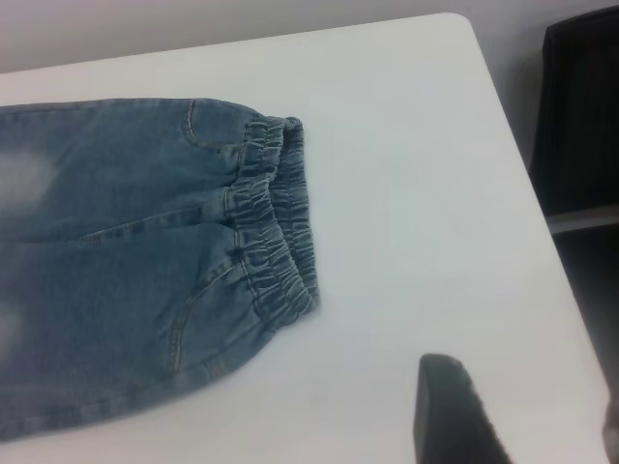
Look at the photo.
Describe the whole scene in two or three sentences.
A pair of blue denim pants with a gathered elastic waistband lies on a white tabletop, with the legs running out of view on the left. Dark gripper fingers show at the bottom right, and something black stands beyond the right edge of the table. The rest of the tabletop in view is bare.
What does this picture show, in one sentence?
It shows blue denim pants with an elastic waist lying on a white table, with part of a dark gripper at the lower right.
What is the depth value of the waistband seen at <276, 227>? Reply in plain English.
Roughly 21.0 inches from the viewpoint.
